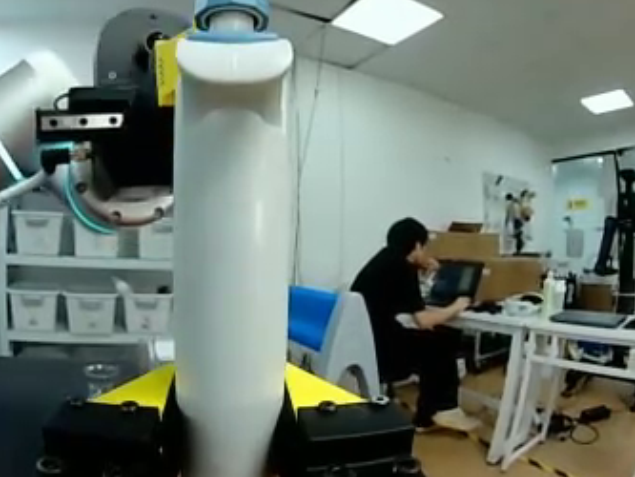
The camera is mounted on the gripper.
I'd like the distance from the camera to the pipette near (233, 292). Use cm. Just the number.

7.8

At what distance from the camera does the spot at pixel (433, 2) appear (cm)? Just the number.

230.8

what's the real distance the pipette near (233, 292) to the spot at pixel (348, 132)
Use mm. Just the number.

3426

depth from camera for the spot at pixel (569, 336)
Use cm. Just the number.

142.7

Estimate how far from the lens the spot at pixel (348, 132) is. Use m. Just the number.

3.369

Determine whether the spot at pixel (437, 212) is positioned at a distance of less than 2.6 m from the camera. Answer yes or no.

no

